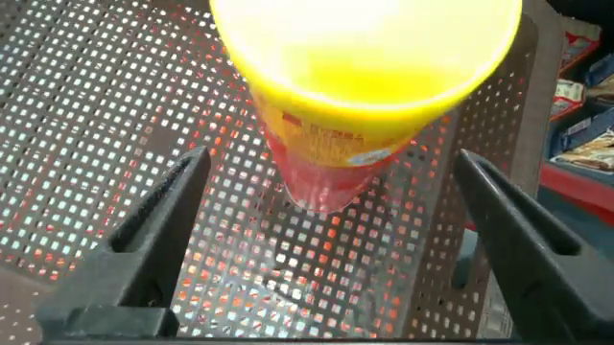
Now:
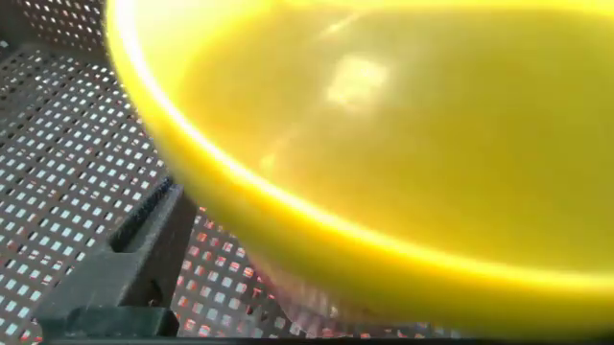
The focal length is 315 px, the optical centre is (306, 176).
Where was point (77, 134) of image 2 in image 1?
[94, 53]
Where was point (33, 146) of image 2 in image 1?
[57, 65]
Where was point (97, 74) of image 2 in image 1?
out of view
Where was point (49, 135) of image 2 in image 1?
[69, 54]
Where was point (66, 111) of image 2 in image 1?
[78, 30]
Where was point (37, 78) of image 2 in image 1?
out of view
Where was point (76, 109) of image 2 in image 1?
[87, 27]
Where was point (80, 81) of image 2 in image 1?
out of view
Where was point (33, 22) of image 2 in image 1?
out of view
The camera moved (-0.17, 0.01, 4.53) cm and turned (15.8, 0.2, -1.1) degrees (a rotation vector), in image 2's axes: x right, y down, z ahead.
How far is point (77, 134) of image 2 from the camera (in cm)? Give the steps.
Same point in image 1: (94, 53)
Lens distortion: small
Without the rotation = (94, 53) rotated by (-15.8, -0.2, 1.1) degrees = (108, 142)
Shift in x = 108 - 77 = 31 px
Pixels from centre = 108 - 306 = -198 px
Depth = (focal length * move right - pixels from centre * move ahead) / shift = (315 * (-0.17) - (-198) * 4.53) / 31 = (-53.55 - (-896.94)) / 31 = 843.39 / 31 = 27.2 cm
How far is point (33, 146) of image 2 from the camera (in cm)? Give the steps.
Same point in image 1: (57, 65)
Lens distortion: small
Without the rotation = (57, 65) rotated by (-15.8, -0.2, 1.1) degrees = (71, 152)
Shift in x = 71 - 33 = 38 px
Pixels from centre = 71 - 306 = -235 px
Depth = (focal length * move right - pixels from centre * move ahead) / shift = (315 * (-0.17) - (-235) * 4.53) / 38 = (-53.55 - (-1064.55)) / 38 = 1011 / 38 = 26.6 cm
